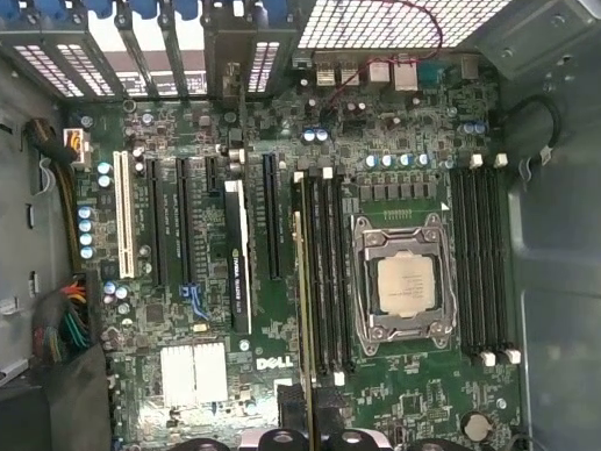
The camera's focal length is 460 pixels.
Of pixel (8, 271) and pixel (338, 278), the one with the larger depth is pixel (338, 278).
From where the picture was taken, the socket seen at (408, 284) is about 13.5 inches away.
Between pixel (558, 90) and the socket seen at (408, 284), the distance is 6.4 inches.
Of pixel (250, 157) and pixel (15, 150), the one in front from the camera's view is pixel (15, 150).
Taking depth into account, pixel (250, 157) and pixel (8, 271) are 6.8 inches apart.
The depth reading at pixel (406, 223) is 13.8 inches.
